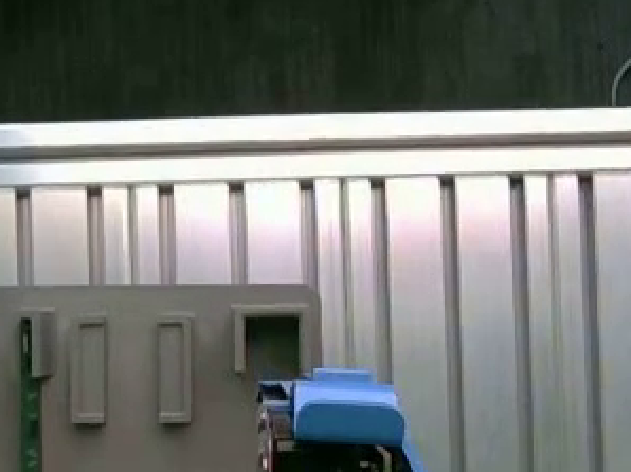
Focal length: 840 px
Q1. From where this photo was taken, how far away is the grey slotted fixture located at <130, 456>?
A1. about 43.7 centimetres

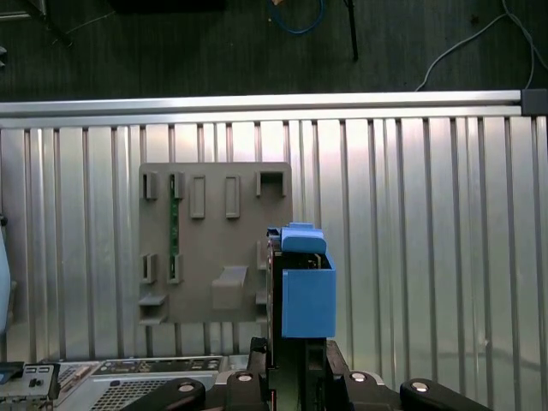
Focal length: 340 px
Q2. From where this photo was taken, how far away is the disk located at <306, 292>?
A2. about 11.5 centimetres

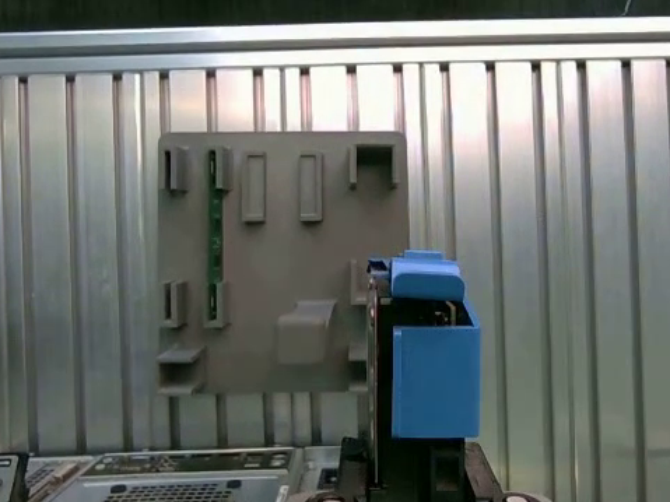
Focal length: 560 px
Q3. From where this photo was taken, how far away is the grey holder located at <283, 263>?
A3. about 45.9 centimetres

